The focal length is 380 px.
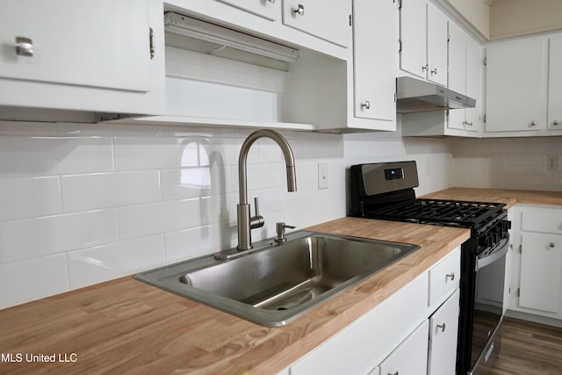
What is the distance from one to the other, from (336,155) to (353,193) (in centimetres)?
24

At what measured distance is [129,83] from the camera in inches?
31.5

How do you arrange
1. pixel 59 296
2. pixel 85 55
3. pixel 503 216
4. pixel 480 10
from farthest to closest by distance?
pixel 480 10 > pixel 503 216 > pixel 59 296 > pixel 85 55

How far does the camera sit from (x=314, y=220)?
1905 mm

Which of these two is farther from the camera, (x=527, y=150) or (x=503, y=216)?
(x=527, y=150)

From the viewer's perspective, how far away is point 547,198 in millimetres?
2730

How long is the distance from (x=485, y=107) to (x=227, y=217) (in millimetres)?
2782

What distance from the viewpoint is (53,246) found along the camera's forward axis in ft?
3.30

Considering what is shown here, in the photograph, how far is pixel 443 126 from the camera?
2658mm

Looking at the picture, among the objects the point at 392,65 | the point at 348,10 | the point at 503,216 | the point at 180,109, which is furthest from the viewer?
the point at 503,216

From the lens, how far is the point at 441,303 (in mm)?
1558

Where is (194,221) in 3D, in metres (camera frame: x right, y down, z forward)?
(-0.30, 0.12, 1.35)

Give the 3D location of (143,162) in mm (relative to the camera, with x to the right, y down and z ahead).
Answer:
(-426, -76, 1192)

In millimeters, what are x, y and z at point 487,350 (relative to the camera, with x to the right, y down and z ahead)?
(1112, 878, 2070)

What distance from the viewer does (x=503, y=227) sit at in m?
2.22

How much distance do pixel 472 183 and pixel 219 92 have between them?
3021 millimetres

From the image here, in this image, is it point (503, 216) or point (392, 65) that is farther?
point (503, 216)

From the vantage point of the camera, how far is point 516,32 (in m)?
3.16

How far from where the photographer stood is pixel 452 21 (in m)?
2.70

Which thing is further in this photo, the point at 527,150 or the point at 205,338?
the point at 527,150

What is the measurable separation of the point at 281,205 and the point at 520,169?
8.92ft

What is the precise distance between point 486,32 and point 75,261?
3459 millimetres

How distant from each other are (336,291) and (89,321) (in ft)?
1.95
